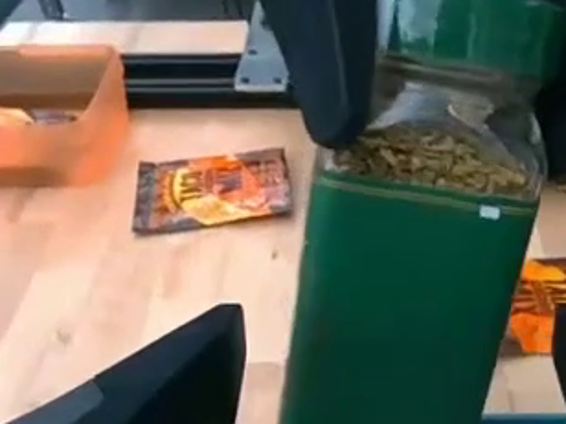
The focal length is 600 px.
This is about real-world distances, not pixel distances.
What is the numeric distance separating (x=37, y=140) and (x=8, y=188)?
66 millimetres

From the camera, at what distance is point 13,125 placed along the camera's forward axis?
482 millimetres

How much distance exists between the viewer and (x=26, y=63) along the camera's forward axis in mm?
578

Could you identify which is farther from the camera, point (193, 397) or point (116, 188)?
point (116, 188)

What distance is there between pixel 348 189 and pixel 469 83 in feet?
0.091

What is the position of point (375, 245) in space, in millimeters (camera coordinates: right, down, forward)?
(17, 6, 106)

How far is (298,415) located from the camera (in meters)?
0.117

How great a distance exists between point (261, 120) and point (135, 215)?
0.516 feet

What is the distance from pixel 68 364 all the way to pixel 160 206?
146 mm

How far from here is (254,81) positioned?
1.912 ft

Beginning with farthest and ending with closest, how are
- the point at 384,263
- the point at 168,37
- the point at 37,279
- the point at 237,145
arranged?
the point at 168,37, the point at 237,145, the point at 37,279, the point at 384,263

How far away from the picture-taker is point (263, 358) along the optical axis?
0.382 meters

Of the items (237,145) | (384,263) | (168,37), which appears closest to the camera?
(384,263)

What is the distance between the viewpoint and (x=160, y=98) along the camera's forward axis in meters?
0.593

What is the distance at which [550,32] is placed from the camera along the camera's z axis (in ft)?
0.325

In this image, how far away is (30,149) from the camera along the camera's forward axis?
0.496 metres

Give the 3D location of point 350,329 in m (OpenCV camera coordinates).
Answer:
(0.013, 0.022, 0.111)

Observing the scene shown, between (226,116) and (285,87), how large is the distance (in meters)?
0.063

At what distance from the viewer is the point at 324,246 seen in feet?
0.354

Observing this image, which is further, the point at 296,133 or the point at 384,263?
the point at 296,133

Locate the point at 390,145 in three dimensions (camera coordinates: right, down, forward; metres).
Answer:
(0.019, -0.011, 0.102)

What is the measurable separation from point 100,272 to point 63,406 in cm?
39.5

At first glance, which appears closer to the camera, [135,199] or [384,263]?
[384,263]
